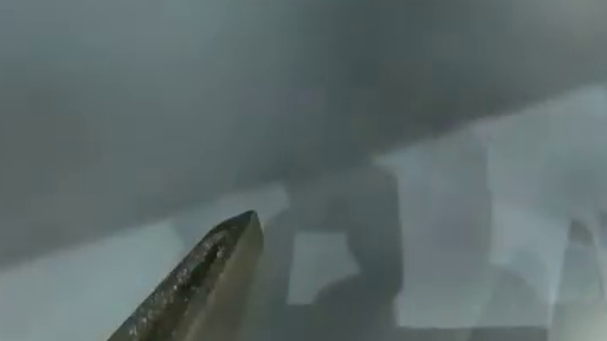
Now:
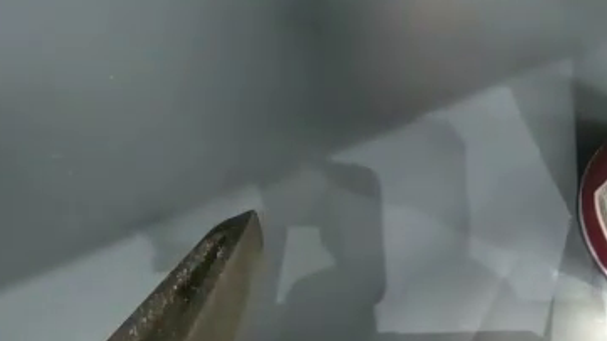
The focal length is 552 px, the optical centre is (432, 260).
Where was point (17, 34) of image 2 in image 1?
[226, 0]
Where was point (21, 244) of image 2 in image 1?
[224, 183]
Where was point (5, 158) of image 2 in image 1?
[213, 108]
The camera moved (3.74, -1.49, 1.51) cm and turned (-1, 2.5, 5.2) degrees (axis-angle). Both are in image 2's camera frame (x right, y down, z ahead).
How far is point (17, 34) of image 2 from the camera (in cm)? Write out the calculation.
Same point in image 1: (226, 0)
Lens distortion: too large to triangulate
Depth ≈ 15.5 cm
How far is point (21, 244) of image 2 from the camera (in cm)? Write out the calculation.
Same point in image 1: (224, 183)
Lens distortion: too large to triangulate
Depth ≈ 14.0 cm
